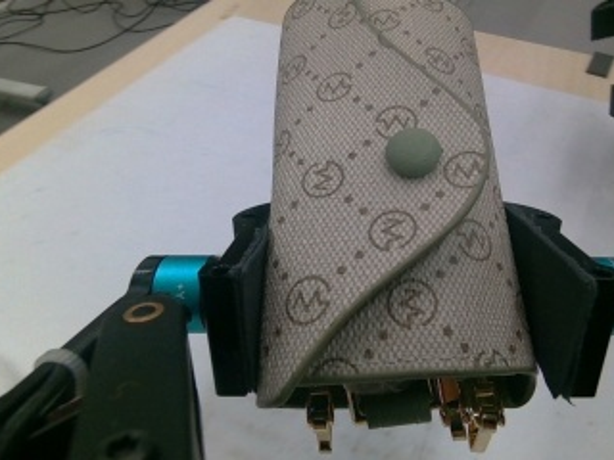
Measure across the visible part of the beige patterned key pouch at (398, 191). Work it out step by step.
Real span ≈ 5.1 cm
Edges: (273, 204), (498, 182)
Span in the image = √((498 - 273)² + (204 - 182)²) = 226 px
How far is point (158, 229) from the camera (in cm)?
26.9
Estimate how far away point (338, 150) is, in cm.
9.0
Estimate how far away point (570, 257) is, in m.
0.08
